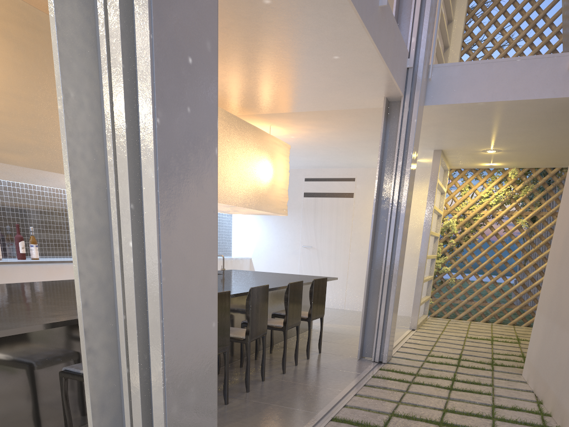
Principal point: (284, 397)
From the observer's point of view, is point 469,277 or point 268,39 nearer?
point 268,39

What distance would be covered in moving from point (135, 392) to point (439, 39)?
3546 millimetres

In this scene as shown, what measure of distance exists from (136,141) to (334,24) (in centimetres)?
121

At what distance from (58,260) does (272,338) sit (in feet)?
4.29

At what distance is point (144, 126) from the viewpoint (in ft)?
1.86

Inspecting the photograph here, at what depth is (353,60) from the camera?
5.54 feet

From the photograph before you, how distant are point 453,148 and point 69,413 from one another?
2992 millimetres

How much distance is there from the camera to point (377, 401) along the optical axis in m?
1.82

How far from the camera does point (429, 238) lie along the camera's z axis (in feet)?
10.8

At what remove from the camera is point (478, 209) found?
3843 mm

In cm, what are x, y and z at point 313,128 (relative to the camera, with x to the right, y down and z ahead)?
(17, -159, 271)

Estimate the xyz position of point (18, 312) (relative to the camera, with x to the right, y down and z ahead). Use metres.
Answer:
(-0.70, -0.22, 1.20)

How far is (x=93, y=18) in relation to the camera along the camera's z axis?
2.06 feet

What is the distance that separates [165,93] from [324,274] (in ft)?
12.8

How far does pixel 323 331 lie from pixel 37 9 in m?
2.26

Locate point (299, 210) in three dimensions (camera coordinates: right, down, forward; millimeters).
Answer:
(138, -1752, 4300)

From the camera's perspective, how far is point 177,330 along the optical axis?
2.22 feet

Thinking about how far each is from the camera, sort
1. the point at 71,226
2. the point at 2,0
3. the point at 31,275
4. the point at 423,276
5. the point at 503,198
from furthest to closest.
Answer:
the point at 503,198, the point at 423,276, the point at 31,275, the point at 2,0, the point at 71,226

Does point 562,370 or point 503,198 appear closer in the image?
point 562,370

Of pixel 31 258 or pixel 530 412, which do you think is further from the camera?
pixel 31 258

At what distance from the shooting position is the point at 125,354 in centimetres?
68

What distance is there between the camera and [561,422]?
5.36 feet

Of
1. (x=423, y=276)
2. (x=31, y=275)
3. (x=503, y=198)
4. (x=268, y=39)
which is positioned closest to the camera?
(x=268, y=39)
